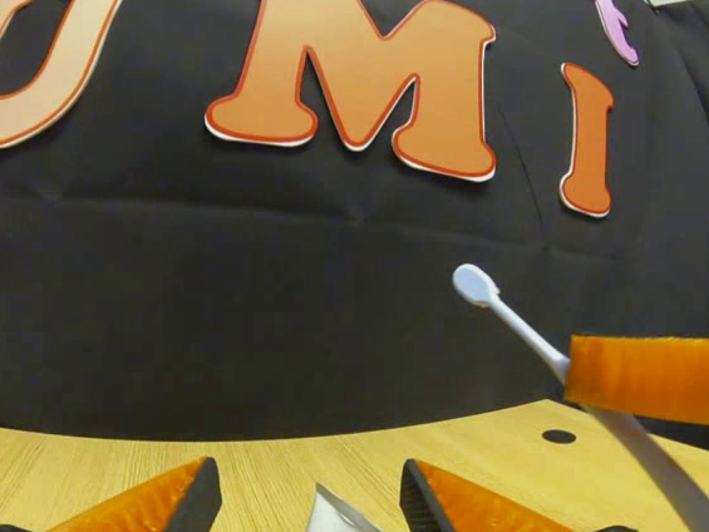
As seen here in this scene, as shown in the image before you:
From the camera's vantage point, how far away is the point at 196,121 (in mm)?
389

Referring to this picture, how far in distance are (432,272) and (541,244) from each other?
0.673 feet

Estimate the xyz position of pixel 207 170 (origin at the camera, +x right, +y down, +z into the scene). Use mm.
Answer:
(-154, -120, 399)

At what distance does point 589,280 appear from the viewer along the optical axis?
0.624 meters

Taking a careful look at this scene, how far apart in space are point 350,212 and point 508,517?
0.404 metres

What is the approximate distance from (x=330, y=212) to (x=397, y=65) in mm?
243

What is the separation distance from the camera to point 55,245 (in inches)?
13.61

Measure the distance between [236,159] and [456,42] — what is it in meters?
0.379

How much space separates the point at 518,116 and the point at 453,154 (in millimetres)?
158

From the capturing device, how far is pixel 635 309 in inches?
27.24

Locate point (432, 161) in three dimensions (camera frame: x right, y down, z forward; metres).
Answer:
(0.101, -0.151, 0.489)

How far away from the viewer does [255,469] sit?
376 millimetres

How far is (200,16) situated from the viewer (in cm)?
37.4

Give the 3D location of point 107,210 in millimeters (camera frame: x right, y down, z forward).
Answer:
(-259, -73, 364)

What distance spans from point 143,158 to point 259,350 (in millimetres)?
277

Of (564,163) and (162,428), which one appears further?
(564,163)

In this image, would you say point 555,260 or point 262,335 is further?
point 555,260

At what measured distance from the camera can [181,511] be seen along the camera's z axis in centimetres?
9.0

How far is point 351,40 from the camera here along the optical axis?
0.438m

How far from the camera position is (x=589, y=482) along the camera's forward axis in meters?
0.349

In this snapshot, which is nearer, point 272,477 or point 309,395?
point 272,477
